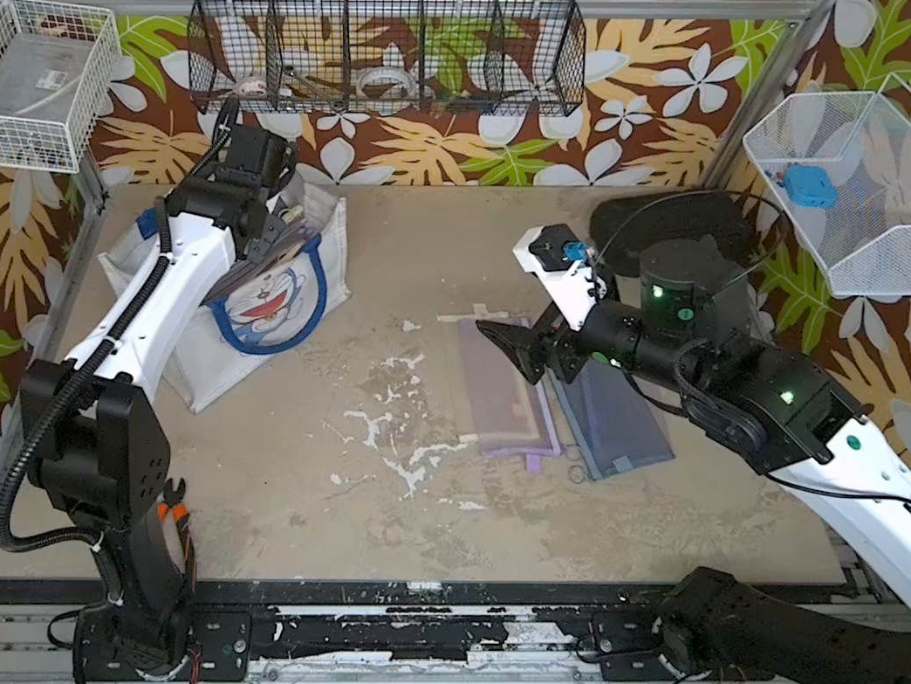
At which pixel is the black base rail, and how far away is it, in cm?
(606, 633), 76.2 cm
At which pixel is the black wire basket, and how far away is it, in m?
(276, 41), 0.985 m
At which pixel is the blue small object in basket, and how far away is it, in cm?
(811, 183), 87.6 cm
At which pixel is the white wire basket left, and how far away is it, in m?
(11, 80), 0.876 m
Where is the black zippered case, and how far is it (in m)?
(721, 222), 1.104 m
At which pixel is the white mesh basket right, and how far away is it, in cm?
(908, 210), 80.3 cm
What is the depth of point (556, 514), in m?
0.861
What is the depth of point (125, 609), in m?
0.622
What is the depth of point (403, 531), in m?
0.844
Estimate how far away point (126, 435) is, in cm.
46.6
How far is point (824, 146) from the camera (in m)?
0.962
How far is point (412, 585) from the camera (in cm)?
82.2
